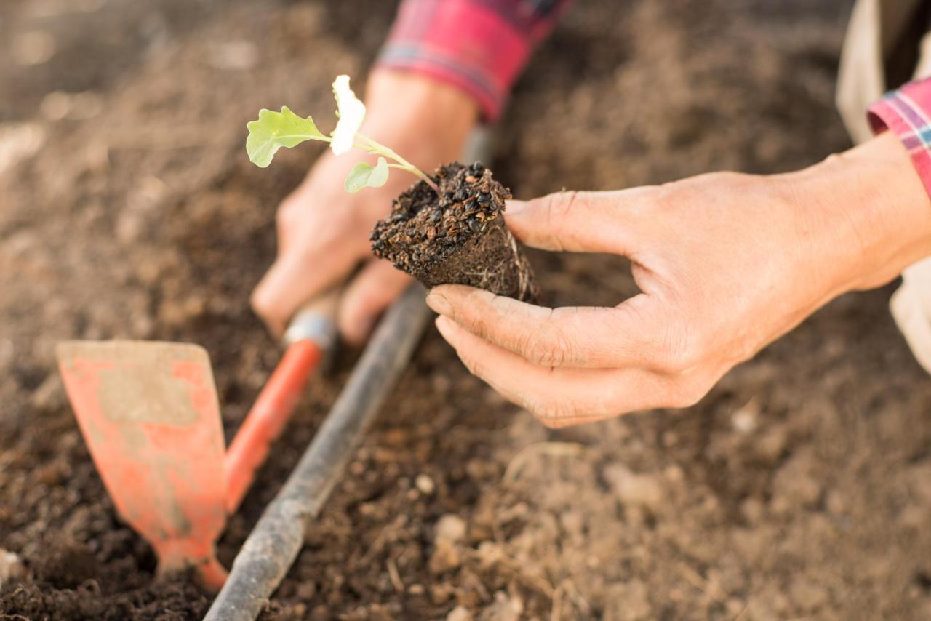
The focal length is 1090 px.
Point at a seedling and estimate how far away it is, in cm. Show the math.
Position in the image: (422, 212)
Endpoints: (260, 112), (536, 288)
Apparent size = sqrt((536 - 260)^2 + (288 - 112)^2) = 327 px
Real size: about 10.0 cm
Depth = focal length * real size / apparent size = 1090 * 10.0 / 327 = 33.3 cm
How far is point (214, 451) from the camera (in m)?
0.385
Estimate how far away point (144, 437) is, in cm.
38.7
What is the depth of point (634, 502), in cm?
43.0
